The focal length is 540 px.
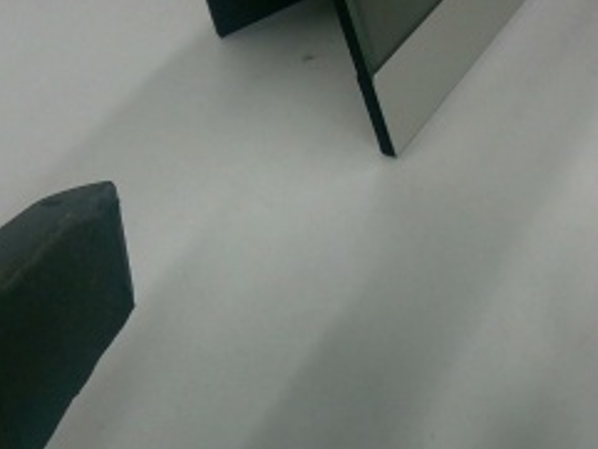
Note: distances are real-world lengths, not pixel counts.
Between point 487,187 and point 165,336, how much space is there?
0.095m

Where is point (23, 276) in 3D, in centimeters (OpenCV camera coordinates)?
(-3.3, 0.6, 6.8)

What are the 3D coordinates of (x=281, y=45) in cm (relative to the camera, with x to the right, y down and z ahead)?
(-0.6, -6.5, 19.6)

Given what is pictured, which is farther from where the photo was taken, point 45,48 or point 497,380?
point 45,48

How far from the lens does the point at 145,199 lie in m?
0.167

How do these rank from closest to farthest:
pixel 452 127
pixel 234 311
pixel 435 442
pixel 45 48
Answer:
pixel 435 442 → pixel 234 311 → pixel 452 127 → pixel 45 48

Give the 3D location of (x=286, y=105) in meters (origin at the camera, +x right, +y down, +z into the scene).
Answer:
(-0.004, -0.039, 0.179)

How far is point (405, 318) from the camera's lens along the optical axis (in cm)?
13.0

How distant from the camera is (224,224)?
0.157 meters

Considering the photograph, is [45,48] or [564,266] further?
[45,48]

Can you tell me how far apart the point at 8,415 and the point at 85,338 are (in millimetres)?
17

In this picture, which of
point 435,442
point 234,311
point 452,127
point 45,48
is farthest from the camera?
point 45,48

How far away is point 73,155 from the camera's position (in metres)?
0.184

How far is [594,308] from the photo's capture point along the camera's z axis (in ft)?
0.402

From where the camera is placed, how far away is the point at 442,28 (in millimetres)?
155

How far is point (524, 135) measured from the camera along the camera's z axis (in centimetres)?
15.4

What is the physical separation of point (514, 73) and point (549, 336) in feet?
0.293

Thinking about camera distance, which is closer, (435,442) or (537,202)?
(435,442)

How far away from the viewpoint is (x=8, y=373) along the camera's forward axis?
64 mm

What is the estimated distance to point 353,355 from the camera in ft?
0.419

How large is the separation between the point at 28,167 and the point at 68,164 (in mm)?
14

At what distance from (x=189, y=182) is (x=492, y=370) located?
10.2cm

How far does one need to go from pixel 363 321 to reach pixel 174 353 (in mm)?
48
